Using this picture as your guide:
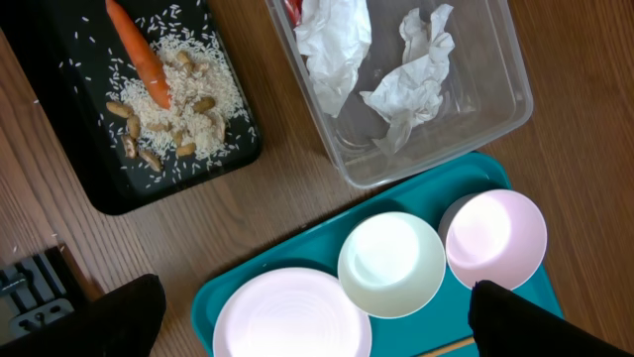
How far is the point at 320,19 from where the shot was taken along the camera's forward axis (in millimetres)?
303

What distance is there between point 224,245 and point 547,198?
412mm

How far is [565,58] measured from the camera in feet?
1.295

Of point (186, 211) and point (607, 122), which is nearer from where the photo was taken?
point (186, 211)

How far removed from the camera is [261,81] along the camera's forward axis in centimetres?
36.3

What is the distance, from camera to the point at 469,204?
35.1 centimetres

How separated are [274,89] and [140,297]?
0.311m

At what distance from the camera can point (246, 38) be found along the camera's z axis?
1.167ft

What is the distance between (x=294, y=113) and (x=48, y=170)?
0.912 ft

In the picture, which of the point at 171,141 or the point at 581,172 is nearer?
the point at 171,141

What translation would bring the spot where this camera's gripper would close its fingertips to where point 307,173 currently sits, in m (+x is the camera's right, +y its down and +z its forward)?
(-0.011, -0.041, 0.284)

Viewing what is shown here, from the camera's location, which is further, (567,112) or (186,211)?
(567,112)

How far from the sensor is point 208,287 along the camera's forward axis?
1.218ft

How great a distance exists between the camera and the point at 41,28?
1.078ft

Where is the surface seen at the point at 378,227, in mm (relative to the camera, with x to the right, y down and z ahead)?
(70, 55, 370)

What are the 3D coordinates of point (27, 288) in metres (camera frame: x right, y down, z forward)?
(-0.311, 0.116, 0.341)

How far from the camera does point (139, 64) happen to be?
320 mm

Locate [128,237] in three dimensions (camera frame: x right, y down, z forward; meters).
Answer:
(-0.217, 0.066, 0.366)

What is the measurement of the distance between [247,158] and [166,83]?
11.2cm

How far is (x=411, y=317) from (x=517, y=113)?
0.273 m

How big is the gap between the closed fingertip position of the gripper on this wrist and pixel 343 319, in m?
0.335

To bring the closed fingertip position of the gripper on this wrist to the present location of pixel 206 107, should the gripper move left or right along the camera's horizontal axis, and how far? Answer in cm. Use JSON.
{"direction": "left", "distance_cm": 11.7}

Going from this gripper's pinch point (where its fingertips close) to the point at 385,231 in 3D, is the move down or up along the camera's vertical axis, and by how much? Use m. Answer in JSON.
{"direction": "down", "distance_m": 0.027}

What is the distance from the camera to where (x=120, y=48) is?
1.111 ft

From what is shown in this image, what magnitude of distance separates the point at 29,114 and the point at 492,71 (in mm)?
482
